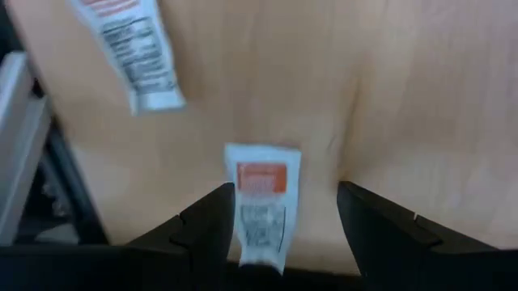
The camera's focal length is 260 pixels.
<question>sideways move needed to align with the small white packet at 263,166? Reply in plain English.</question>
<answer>0.9 centimetres left, more or less.</answer>
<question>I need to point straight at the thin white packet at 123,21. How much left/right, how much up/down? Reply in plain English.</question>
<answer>5.6 centimetres left and 6.4 centimetres up.</answer>
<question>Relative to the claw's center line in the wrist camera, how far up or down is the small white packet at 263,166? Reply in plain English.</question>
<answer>About 1.0 centimetres up.</answer>
